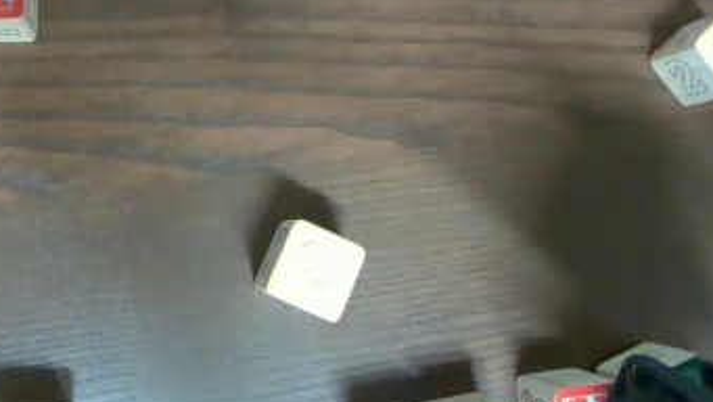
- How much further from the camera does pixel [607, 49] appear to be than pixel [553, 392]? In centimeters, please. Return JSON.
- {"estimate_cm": 5}
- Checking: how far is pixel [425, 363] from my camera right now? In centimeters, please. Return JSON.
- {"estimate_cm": 30}
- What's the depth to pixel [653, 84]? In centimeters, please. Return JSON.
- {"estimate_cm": 34}
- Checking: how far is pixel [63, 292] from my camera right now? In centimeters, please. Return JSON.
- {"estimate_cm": 26}
